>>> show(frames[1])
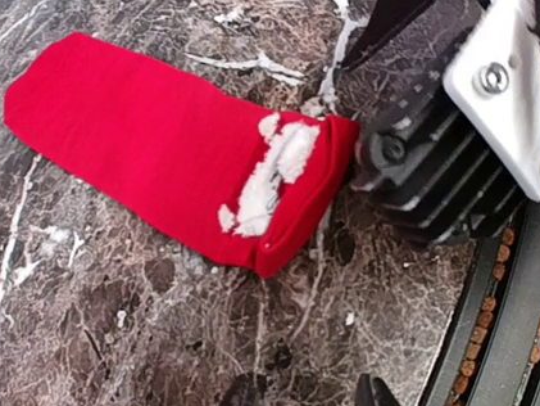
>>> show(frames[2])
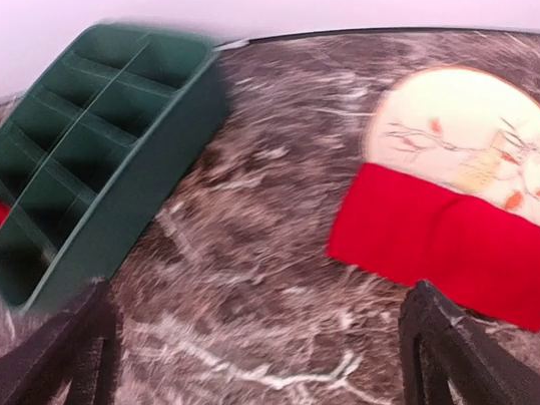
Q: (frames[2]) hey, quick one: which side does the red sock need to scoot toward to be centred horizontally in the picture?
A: left
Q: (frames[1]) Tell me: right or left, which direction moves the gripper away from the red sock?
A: right
